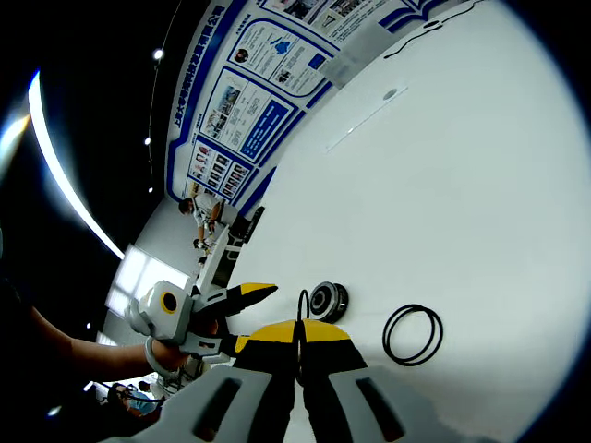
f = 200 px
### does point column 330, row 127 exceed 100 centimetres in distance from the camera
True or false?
False

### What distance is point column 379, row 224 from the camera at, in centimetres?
Approx. 19.6 centimetres

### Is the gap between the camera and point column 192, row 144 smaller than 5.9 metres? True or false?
True

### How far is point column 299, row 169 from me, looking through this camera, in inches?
Approx. 23.4 inches

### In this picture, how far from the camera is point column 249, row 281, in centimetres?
Approx. 46.3 centimetres

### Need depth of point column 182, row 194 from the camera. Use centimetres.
Approx. 389.9 centimetres

